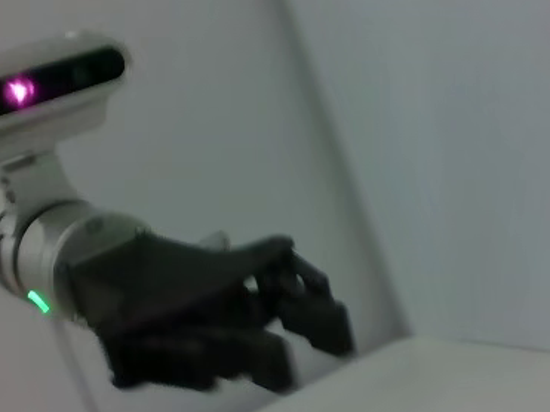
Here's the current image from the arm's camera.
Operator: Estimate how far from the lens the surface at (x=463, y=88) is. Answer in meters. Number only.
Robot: 0.779
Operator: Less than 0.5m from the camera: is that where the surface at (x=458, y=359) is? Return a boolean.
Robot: false
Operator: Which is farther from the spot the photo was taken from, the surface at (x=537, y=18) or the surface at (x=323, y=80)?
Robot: surface at (x=323, y=80)
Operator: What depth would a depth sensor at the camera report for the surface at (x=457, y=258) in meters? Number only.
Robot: 0.858
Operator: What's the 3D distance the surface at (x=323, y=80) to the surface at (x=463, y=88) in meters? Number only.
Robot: 0.223
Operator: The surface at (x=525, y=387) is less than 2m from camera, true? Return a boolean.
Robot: true
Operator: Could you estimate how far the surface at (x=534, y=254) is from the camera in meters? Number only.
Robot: 0.761
